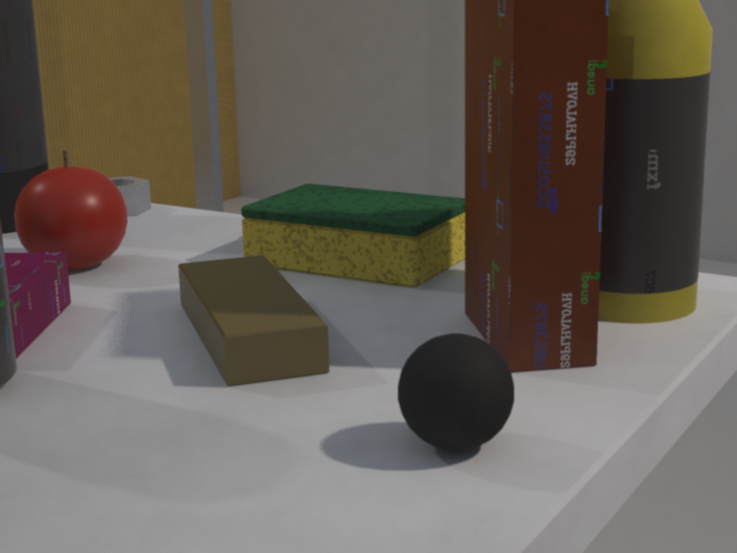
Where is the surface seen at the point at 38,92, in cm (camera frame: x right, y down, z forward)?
(-21.7, -12.1, 78.0)

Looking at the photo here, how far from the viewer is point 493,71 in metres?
0.506

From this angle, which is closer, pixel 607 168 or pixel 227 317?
pixel 227 317

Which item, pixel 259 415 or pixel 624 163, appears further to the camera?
pixel 624 163

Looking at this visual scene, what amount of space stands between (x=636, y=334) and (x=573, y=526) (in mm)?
169

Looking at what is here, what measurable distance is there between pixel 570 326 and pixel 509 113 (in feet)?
0.316

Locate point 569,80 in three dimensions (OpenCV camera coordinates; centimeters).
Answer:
(8.1, -7.9, 48.0)

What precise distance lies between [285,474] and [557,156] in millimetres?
174

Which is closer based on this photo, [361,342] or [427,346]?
[427,346]

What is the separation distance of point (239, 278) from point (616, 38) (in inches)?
8.28

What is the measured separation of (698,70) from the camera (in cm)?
54.7

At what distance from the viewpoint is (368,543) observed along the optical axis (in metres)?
0.373

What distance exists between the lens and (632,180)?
0.553 m

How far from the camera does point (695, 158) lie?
55.9cm

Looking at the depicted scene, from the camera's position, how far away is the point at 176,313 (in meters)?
0.603

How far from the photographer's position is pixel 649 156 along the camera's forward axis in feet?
1.801

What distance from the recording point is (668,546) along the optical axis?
2140 mm

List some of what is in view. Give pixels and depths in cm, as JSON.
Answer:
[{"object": "sponge", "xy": [357, 233], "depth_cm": 64.4}, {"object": "ball", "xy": [456, 392], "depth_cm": 41.4}]
